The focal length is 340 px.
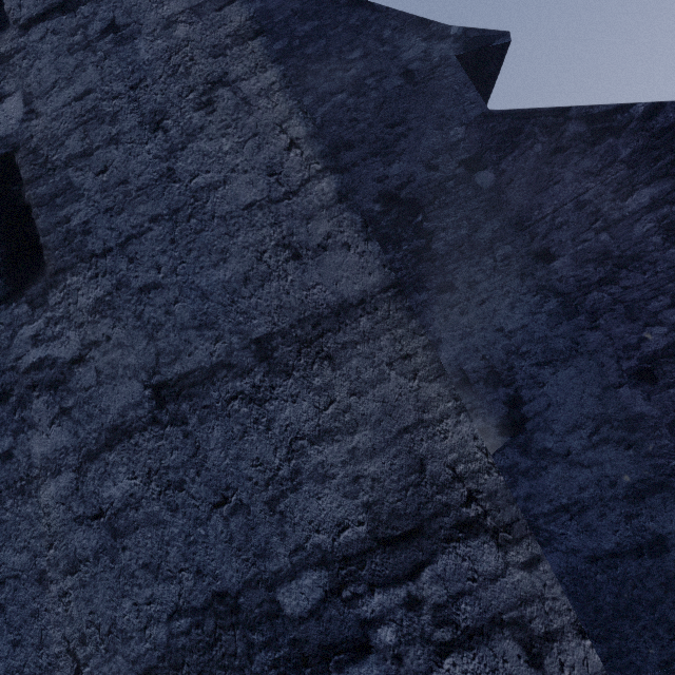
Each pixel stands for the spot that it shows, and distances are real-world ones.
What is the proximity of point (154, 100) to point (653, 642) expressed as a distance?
5843 millimetres

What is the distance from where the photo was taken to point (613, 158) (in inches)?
127

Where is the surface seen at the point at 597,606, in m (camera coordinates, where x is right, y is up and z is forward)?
(2.50, -2.59, 3.25)

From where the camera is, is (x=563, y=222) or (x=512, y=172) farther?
(x=512, y=172)

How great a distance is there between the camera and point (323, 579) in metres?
1.35

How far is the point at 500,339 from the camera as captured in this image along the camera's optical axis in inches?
147

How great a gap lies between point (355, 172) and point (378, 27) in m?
2.11

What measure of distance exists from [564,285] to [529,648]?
347 cm

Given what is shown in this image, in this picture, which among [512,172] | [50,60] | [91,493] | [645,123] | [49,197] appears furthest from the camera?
[512,172]

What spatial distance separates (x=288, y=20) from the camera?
15.6ft

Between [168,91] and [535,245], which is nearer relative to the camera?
[168,91]

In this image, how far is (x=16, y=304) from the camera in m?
1.72

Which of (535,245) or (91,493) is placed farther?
(535,245)

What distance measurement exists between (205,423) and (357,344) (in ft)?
2.50

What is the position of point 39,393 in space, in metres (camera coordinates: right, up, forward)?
(-1.44, -0.27, 1.63)

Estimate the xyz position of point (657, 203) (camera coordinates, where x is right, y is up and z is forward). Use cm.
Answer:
(293, 123, 309)

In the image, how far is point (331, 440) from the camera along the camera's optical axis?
142 centimetres

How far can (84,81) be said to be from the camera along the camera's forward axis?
1891 millimetres

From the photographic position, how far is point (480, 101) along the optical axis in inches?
164

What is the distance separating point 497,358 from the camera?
3703mm

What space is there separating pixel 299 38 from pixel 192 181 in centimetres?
451

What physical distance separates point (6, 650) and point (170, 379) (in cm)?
134

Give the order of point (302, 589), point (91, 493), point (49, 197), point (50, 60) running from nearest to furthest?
point (302, 589) < point (91, 493) < point (49, 197) < point (50, 60)
